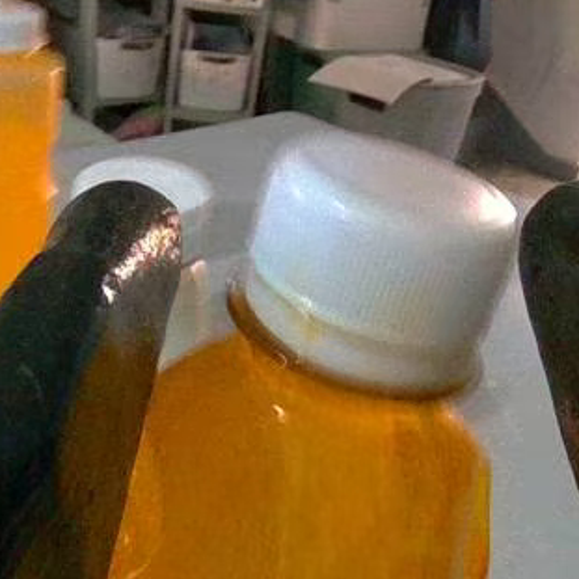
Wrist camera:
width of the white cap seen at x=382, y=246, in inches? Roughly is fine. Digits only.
1
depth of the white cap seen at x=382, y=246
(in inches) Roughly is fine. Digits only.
3
